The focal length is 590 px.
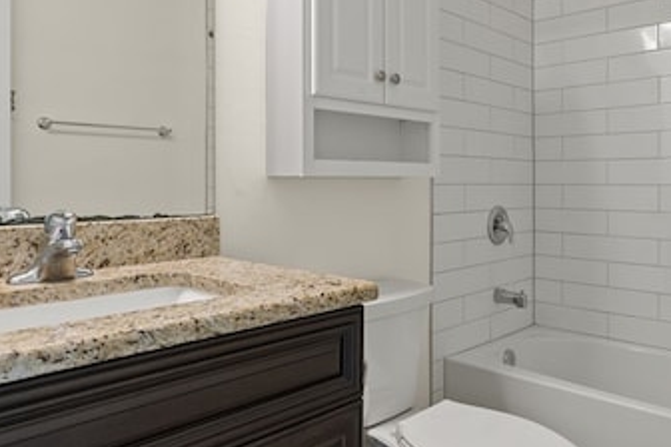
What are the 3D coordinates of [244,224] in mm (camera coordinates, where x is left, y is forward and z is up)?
(234, 1568, 2)

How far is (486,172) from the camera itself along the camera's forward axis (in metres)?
2.40

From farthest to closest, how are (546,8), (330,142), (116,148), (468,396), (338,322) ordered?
1. (546,8)
2. (468,396)
3. (330,142)
4. (116,148)
5. (338,322)

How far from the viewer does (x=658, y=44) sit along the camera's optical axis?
2.25m

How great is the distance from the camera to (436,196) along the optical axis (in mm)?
2171

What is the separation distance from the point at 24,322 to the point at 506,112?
2.02m

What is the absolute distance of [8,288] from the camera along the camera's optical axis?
1.06 meters

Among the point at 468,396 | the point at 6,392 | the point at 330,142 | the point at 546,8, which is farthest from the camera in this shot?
the point at 546,8

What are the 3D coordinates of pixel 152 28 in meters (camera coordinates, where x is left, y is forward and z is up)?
(0.42, 1.38, 0.46)

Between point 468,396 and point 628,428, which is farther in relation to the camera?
point 468,396

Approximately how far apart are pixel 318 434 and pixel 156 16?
100 cm

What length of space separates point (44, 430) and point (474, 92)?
1.99 meters

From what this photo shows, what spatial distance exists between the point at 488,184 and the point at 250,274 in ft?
4.84

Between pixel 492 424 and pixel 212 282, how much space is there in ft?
2.94

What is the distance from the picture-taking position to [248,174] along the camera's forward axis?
158cm

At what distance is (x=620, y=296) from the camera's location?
245 centimetres

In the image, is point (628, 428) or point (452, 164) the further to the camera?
point (452, 164)

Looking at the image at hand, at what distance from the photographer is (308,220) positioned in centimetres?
174

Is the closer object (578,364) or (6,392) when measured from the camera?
(6,392)

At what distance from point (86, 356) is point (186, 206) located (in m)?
0.77

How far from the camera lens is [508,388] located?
6.80 feet

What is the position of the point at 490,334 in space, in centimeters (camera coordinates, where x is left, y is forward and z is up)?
(-64, 245, -45)

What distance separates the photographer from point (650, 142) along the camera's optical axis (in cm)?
231
